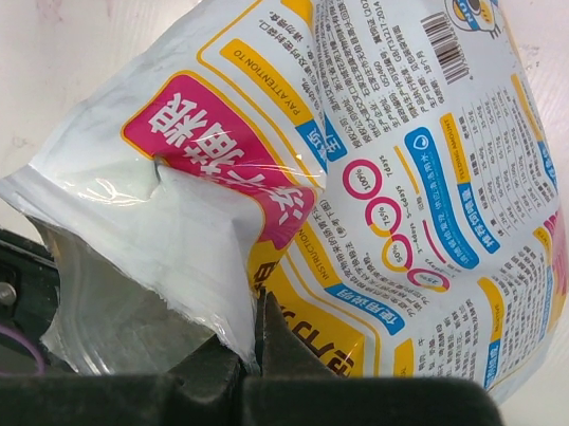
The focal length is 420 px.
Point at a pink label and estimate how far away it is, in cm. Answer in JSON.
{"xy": [187, 128], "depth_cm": 13.3}
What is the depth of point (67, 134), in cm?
13.1
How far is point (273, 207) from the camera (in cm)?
13.4
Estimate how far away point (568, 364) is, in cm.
36.7
